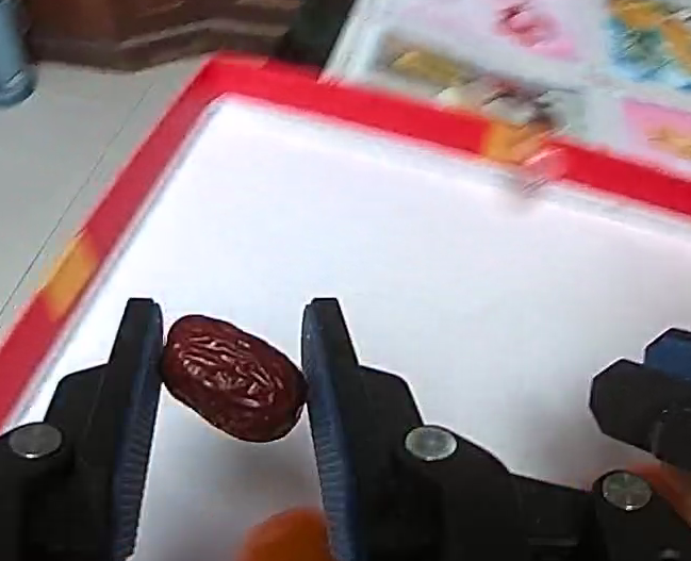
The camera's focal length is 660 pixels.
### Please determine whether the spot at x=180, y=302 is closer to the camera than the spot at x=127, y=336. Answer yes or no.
No

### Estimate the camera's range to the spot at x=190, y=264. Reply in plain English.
Somewhere near 9.2 inches.

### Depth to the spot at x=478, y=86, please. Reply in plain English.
Estimated at 13.3 inches.

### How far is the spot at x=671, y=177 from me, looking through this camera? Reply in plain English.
Close to 10.2 inches.

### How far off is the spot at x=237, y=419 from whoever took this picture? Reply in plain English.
Depth: 4.6 inches.

